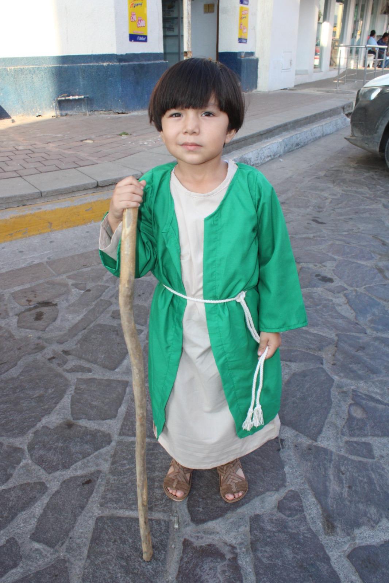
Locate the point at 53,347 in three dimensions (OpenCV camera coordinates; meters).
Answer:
(-0.81, 0.32, 2.75)

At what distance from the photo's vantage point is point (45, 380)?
247 centimetres

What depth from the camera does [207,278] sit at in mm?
1513

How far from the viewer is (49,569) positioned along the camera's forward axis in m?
1.60

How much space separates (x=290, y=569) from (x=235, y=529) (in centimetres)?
23

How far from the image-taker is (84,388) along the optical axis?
7.95ft

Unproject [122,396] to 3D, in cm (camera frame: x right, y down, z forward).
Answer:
(-36, 52, 238)

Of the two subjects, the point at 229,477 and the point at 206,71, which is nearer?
the point at 206,71

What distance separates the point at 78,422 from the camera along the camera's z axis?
2211mm

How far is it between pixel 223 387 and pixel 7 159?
476 centimetres

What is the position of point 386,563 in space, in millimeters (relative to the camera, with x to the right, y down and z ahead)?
(652, 925, 1623)

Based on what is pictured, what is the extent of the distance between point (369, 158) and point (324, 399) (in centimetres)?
598

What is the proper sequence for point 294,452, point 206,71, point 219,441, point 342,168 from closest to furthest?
point 206,71 → point 219,441 → point 294,452 → point 342,168

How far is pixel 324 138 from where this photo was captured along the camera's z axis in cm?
909

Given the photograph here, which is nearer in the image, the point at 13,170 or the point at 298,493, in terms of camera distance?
the point at 298,493

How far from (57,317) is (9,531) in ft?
4.92

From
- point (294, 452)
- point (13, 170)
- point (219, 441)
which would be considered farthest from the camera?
point (13, 170)

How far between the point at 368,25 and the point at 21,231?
24.5 meters

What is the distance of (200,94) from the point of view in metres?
1.37

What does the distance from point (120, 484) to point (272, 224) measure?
1.19 metres

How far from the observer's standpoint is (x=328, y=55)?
17250mm

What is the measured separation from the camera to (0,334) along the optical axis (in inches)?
111

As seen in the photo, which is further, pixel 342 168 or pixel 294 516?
pixel 342 168
